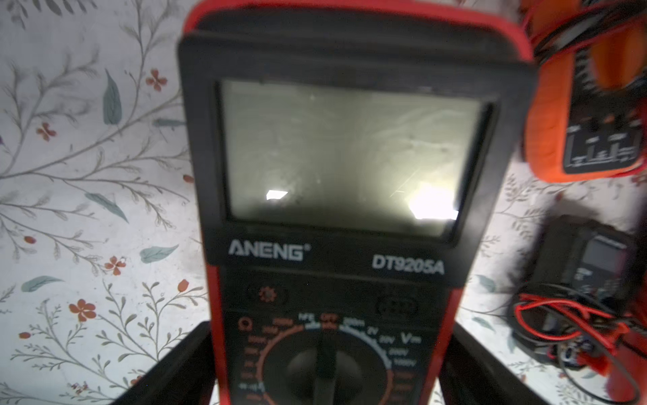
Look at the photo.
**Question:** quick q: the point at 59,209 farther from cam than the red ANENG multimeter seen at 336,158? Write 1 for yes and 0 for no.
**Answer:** 1

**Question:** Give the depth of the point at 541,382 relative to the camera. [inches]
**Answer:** Depth: 9.4 inches.

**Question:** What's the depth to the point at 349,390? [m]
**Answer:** I'd say 0.076 meters.

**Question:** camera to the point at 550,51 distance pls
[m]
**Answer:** 0.152 meters, roughly.

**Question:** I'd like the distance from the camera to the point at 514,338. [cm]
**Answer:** It's 20.3 centimeters away.

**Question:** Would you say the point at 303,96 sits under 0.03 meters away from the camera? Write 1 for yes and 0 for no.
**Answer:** 0

